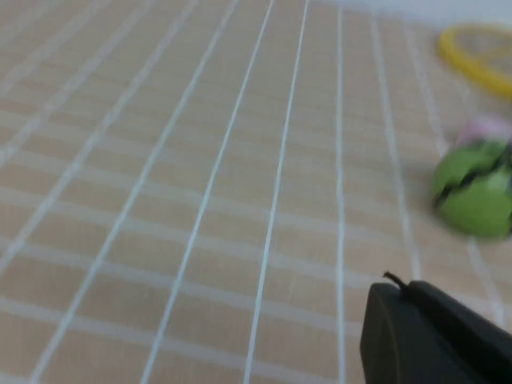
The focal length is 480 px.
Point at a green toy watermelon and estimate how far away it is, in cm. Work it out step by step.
Position in the image: (493, 174)
Edge pixels: (491, 141), (491, 237)
Size in pixels = 237 − 141 = 96 px
Actual size ≈ 6.4 cm
Depth = focal length × actual size / size in pixels = 480 × 6.4 / 96 = 32.0 cm
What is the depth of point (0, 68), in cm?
42.9
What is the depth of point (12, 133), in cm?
35.9
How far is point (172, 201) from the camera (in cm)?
33.0
